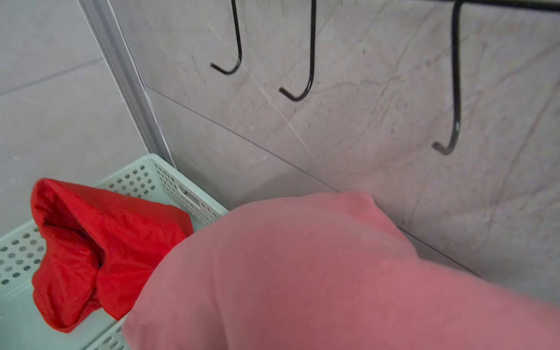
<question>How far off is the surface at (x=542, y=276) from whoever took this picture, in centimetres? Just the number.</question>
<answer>15.6</answer>
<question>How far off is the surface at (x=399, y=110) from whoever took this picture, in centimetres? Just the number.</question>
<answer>17.2</answer>
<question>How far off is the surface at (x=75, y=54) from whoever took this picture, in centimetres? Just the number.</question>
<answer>42.1</answer>
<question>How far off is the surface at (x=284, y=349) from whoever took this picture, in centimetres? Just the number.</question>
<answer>8.1</answer>
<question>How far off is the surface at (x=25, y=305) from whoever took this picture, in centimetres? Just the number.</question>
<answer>37.8</answer>
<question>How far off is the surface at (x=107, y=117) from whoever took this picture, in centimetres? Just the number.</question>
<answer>48.5</answer>
